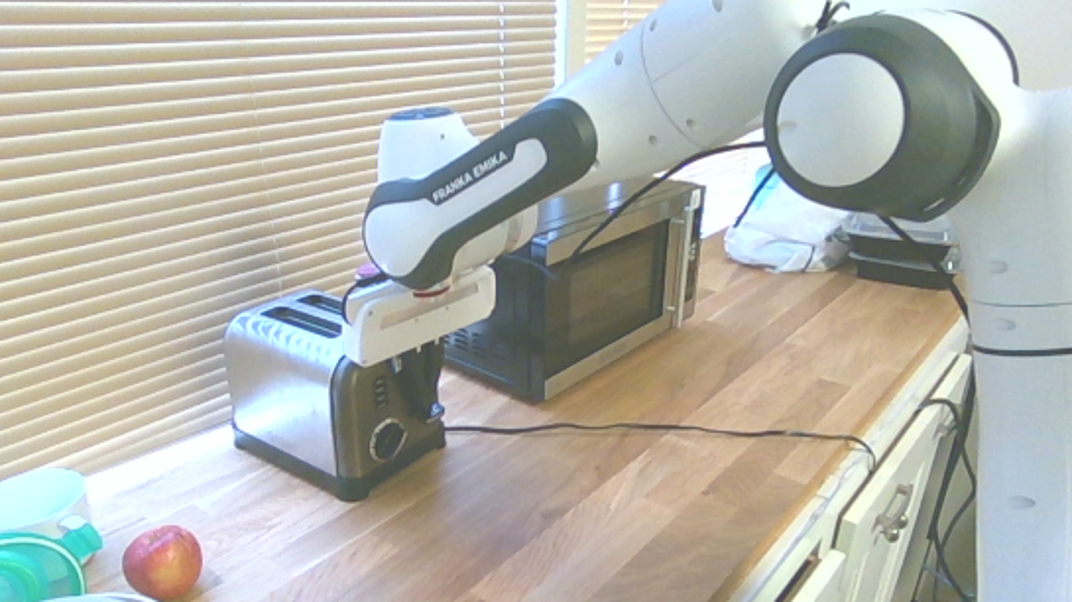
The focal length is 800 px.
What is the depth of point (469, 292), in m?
0.924
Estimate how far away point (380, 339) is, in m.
0.853
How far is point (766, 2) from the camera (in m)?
0.492
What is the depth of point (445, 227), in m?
0.660
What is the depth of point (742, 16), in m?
0.500
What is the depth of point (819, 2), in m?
0.497
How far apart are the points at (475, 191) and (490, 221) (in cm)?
2.6
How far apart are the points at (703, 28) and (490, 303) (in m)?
0.483
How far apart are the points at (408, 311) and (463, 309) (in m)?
0.081
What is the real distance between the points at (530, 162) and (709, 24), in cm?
15.6
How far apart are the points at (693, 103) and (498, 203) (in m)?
0.165
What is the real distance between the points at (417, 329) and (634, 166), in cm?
36.7
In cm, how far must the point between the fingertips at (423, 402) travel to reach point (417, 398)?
1.6
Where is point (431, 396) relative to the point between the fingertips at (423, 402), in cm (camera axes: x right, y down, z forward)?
1.1, -0.7, -1.1
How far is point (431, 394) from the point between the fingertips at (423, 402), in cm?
1.9
